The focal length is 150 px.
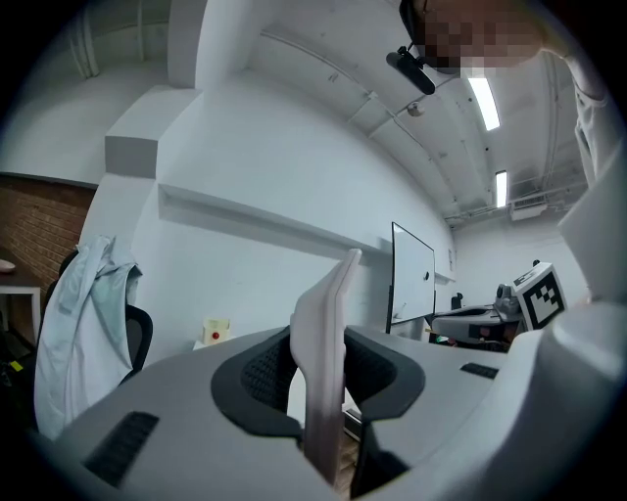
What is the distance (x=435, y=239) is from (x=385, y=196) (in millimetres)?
1859

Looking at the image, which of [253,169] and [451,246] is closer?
[253,169]

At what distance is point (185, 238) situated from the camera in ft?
2.335

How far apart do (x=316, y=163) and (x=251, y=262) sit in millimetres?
922

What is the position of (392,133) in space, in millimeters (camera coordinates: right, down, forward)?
(1098, -1643, 1608)

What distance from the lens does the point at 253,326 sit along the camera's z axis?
2.734ft

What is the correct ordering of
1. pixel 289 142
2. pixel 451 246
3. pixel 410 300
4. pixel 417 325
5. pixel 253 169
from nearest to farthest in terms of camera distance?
pixel 253 169
pixel 289 142
pixel 410 300
pixel 417 325
pixel 451 246

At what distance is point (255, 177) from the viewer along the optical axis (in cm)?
82.6

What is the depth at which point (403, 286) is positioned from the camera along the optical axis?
1.191 m

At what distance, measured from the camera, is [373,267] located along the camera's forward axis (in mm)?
1491

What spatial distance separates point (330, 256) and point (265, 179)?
0.764 metres

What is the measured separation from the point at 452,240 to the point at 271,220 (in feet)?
16.675

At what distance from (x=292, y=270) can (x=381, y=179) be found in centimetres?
154.6

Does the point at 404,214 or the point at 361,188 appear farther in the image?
the point at 404,214

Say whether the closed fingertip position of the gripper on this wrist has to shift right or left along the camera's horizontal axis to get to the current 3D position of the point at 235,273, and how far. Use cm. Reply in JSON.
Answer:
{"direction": "left", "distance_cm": 48.8}

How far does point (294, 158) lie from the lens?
3.289 feet

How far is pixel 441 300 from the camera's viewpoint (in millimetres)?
2551

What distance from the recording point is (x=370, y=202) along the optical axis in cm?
140.7

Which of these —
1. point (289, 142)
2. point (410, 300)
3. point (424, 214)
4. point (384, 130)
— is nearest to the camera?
point (289, 142)

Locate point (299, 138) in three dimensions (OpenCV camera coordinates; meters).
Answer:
(-0.123, -0.939, 1.060)

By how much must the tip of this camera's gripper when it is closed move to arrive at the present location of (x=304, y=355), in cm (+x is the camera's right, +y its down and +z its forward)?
(-1.3, 0.1, -4.4)

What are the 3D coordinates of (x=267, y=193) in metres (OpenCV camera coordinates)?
(-0.285, -0.353, 0.857)

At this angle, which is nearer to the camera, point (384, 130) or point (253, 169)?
point (253, 169)

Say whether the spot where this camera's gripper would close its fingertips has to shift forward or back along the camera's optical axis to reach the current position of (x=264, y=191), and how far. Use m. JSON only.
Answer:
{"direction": "forward", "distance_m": 0.734}

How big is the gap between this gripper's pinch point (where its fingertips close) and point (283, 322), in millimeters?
960

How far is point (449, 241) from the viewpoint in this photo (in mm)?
3219

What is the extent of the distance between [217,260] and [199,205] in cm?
37.0
